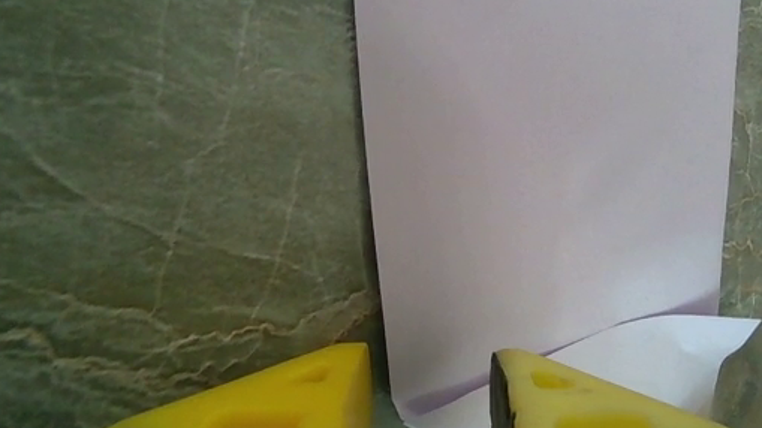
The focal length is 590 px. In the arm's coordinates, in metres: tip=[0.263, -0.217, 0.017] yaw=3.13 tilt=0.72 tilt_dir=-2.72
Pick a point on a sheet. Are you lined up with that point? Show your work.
Sheet: at (545, 75)
Going straight down, the gripper lands at: (406, 364)
Gap right in the image ≈ 0.032 m
Gap up in the image ≈ 0.047 m
Image right, in the arm's axes = (cos(yaw), sin(yaw)) = (cos(3.13), sin(3.13)) = (-1.000, 0.012)
Image up, in the arm's axes = (-sin(yaw), cos(yaw)) = (-0.012, -1.000)
Move = gap right × image right + gap up × image up = 0.032 × (-1.000, 0.012) + 0.047 × (-0.012, -1.000) = (-0.033, -0.047) m
Target = tip + move = (0.263, -0.217) + (-0.033, -0.047) = (0.230, -0.264) m
Length of the move = √((-0.033)² + (-0.047)²) = 0.057 m
Lined up (within 0.02 m)? 0.057 ≥ 0.02, so no
